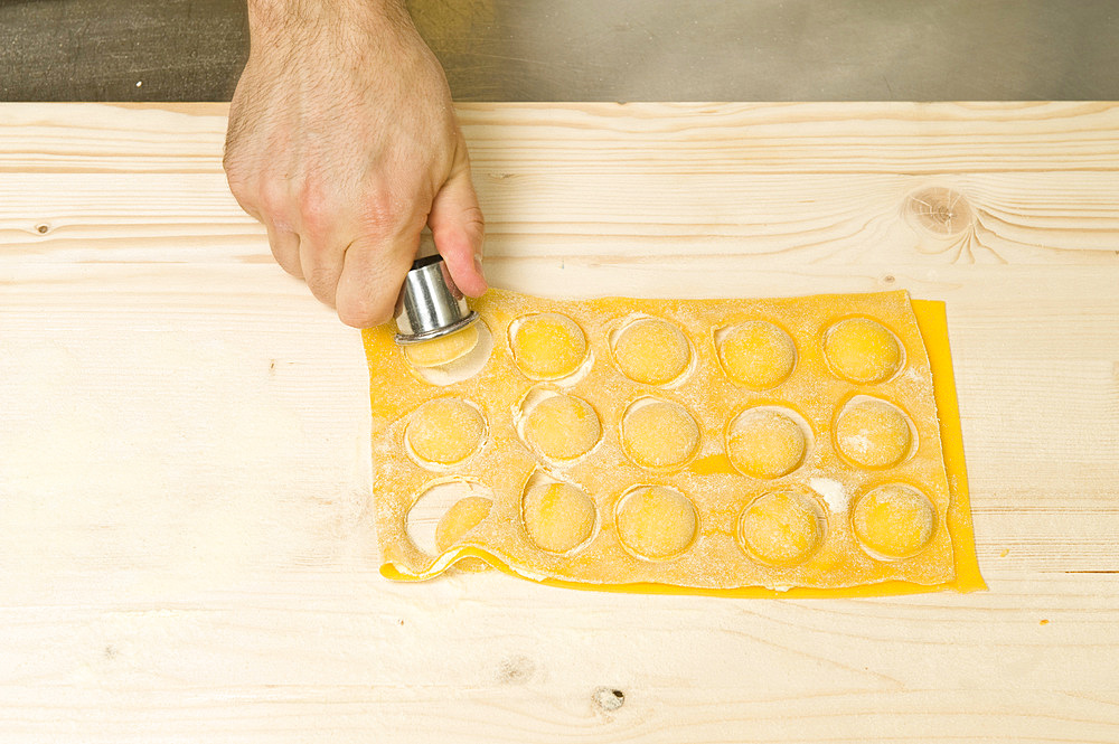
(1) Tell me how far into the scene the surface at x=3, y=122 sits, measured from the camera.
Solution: Somewhere near 60.3 cm.
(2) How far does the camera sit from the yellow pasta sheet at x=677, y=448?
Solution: I'd estimate 53.8 cm.
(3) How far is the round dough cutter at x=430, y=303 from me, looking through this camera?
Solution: Roughly 51.8 cm from the viewpoint.
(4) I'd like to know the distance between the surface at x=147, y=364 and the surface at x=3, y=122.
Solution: Roughly 16.9 cm.
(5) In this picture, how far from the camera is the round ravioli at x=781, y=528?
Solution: Maybe 51.9 cm.
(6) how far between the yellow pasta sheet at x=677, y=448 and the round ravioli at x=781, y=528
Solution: The distance is about 6.2 cm.
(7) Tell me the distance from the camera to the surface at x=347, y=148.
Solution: It's roughly 49.8 cm from the lens.
